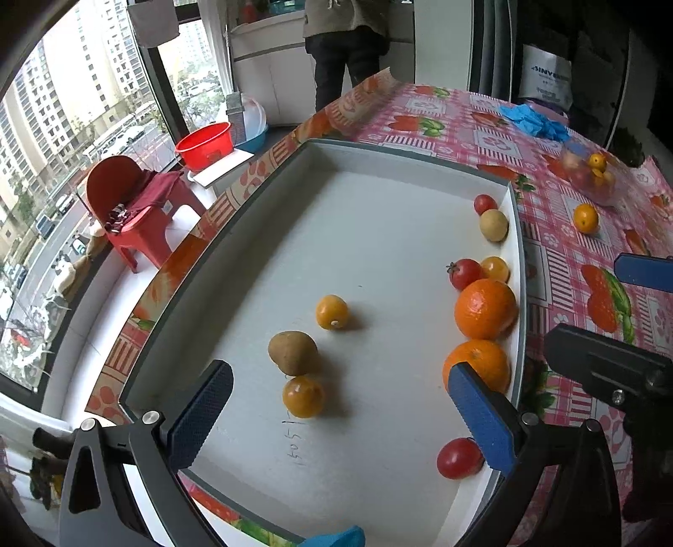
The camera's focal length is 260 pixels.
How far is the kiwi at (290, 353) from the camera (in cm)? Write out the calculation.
Actual span: about 2.6 cm
Opposite edges: (270, 357), (317, 348)
Span in pixels = sqrt((317 - 270)^2 + (357 - 348)^2) = 48 px
Distance from the camera = focal length * actual span / span in pixels = 260 * 2.6 / 48 = 14.1 cm
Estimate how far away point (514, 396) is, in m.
0.099
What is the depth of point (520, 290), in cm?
13.1
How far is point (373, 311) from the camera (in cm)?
16.5
